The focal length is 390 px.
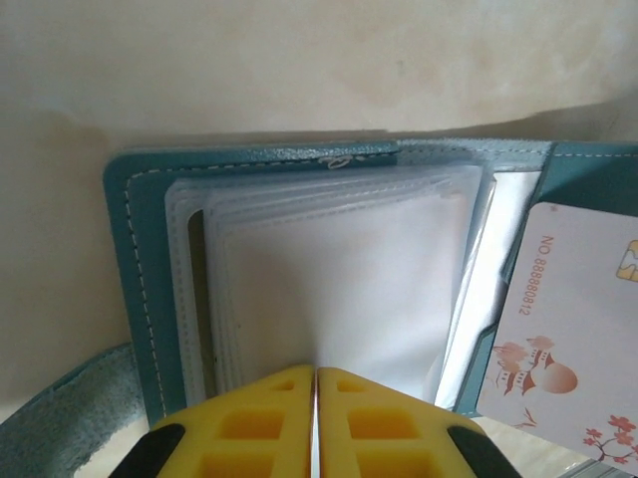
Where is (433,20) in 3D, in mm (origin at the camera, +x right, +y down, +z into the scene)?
(24, -44, 78)

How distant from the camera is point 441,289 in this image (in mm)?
98

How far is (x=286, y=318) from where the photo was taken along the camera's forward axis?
81 mm

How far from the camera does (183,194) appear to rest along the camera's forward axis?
6.7 cm

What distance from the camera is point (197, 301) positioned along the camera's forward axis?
0.252 ft

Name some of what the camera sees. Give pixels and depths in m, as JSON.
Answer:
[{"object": "credit card", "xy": [568, 338], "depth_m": 0.109}, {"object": "card holder", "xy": [125, 249], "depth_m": 0.071}]

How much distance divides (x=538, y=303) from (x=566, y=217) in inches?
1.04

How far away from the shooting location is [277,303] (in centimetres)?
7.9

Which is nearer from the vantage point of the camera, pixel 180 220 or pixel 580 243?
pixel 180 220

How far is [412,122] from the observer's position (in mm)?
87

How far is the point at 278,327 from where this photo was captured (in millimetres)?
82

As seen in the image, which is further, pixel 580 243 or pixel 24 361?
pixel 580 243

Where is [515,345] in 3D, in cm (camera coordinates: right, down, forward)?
(6.2, 3.1, 11.8)

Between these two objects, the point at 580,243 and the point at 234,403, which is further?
the point at 580,243

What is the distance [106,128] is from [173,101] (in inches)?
0.47

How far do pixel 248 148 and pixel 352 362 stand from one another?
2.19 inches

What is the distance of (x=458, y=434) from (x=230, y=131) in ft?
0.213

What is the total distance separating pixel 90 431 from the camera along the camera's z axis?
85 millimetres
